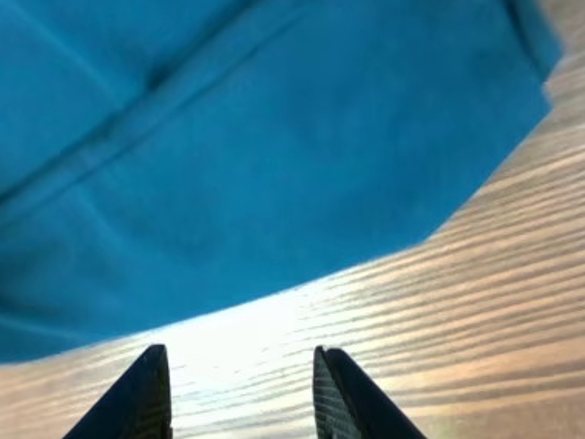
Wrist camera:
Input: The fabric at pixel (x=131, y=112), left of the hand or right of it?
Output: Left, judging by the image.
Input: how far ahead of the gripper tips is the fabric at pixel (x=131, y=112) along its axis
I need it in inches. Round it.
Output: 7 inches.
